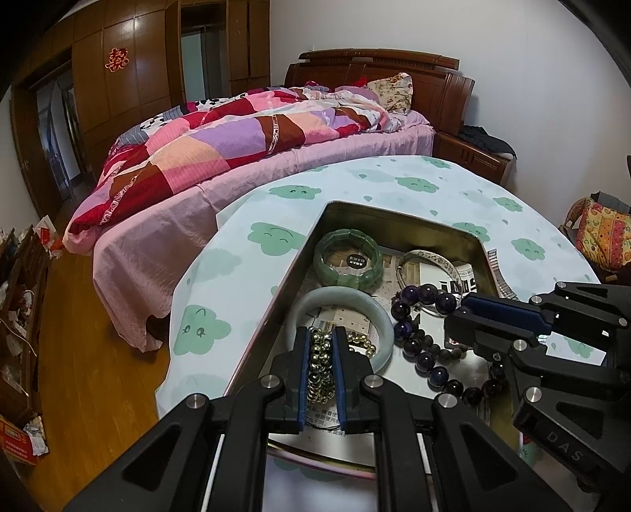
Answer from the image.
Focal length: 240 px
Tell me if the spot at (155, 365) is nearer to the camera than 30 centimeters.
No
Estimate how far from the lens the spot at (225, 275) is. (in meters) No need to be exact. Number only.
0.20
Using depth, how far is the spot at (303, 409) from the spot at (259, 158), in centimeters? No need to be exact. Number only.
86
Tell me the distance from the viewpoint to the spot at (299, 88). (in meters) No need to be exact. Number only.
1.31
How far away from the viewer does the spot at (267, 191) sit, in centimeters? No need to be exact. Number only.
30
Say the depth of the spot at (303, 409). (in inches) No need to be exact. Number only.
3
